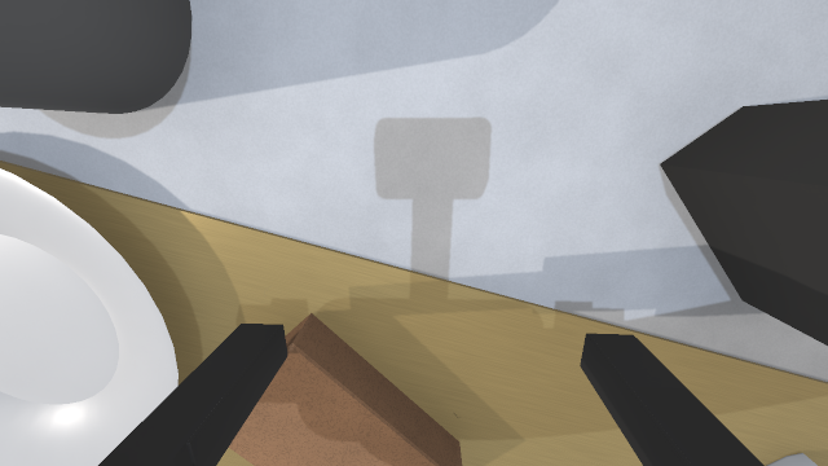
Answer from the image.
**What's the left/right, up/down, in/out move that gets the jaws onto the box near x=338, y=412 in cm? A rough figure will do. Number only. Positive means right and down and forward.**
-3, 3, 0

**hey which is nearer the gripper tips, pixel x=162, y=56 or the plate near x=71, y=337?**
pixel x=162, y=56

**Fingertips: closer than 10 centimetres to pixel x=36, y=249? True or false?**
false

